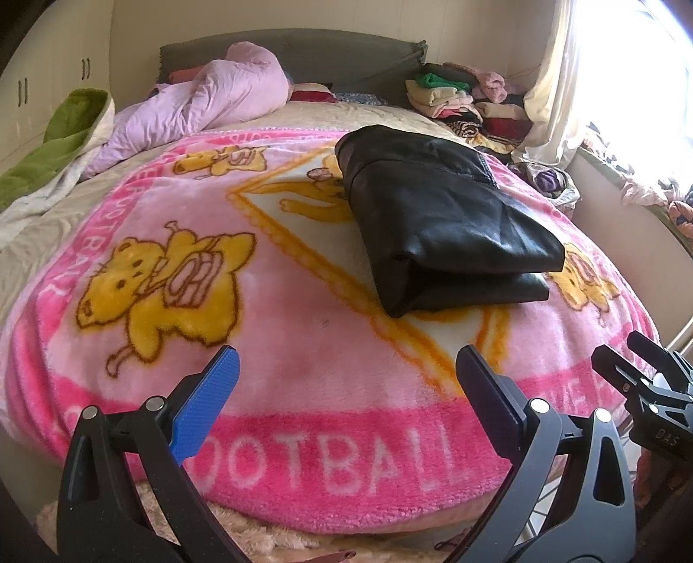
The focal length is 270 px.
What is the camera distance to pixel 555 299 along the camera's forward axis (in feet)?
0.872

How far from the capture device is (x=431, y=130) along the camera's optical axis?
1085mm

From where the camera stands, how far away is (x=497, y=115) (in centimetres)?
137.3

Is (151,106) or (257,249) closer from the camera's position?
(257,249)

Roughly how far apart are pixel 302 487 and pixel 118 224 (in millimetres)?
408

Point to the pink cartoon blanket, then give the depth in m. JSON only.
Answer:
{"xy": [302, 368], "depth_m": 0.185}

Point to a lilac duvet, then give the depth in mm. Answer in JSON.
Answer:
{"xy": [207, 100], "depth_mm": 689}

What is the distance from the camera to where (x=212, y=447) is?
0.137 m

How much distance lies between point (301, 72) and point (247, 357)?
82.47 inches

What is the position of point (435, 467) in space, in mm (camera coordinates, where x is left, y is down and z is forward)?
(-63, 135, 145)

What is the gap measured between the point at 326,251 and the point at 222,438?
20.7cm

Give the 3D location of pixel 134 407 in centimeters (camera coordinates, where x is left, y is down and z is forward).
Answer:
(15.9, 9.9, 13.6)

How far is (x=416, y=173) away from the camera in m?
0.255

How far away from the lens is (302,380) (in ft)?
0.588

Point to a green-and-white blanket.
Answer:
[56, 143]

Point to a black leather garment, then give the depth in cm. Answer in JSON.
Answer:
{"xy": [437, 217], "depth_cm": 20.6}

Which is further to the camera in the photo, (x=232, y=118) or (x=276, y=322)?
(x=232, y=118)

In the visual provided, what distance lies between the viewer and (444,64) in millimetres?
1572

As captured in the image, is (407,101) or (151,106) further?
(407,101)

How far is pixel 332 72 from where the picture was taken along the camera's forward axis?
1.575 meters

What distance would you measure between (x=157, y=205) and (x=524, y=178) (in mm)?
1814
